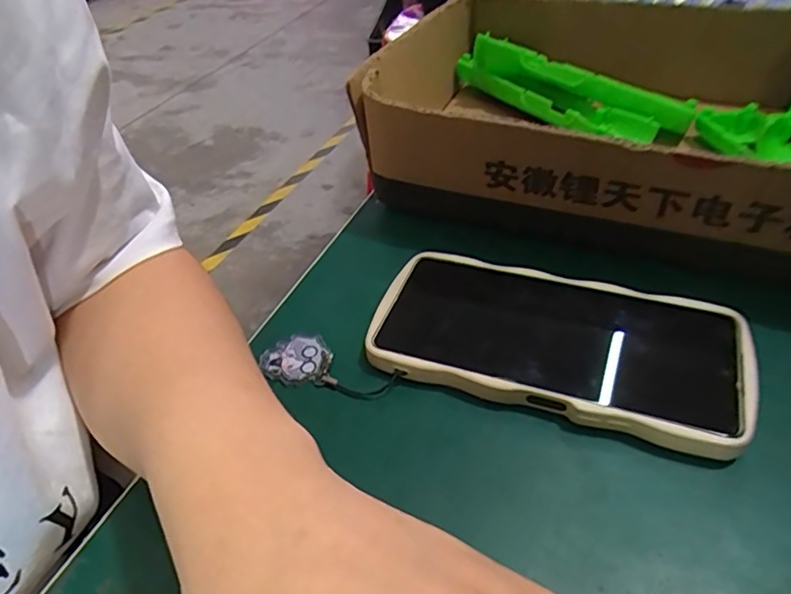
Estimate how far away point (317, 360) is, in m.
0.276
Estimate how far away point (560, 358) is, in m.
0.271
